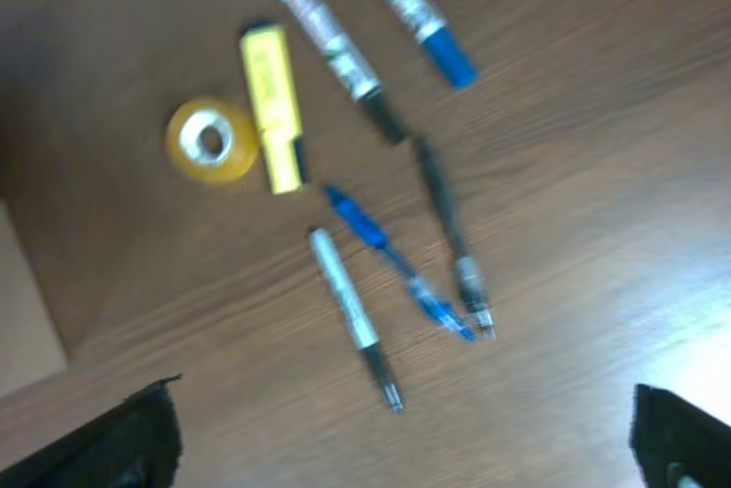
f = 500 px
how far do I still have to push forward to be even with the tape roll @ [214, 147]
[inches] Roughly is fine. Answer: 11 inches
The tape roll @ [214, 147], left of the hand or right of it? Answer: left
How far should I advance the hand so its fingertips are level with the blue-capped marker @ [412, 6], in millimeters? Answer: 290 millimeters
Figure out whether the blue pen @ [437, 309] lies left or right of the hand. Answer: right
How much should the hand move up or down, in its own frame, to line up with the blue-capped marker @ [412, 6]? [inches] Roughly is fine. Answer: 3 inches up
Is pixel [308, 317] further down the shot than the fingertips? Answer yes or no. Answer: no
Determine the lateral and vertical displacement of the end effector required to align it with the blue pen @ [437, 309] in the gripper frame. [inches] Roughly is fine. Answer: 1 inch right; 5 inches down
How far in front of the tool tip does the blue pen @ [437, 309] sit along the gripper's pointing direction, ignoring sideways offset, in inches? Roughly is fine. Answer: 9 inches
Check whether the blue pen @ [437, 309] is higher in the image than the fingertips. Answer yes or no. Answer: yes
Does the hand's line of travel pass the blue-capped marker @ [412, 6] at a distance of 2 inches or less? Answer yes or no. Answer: no
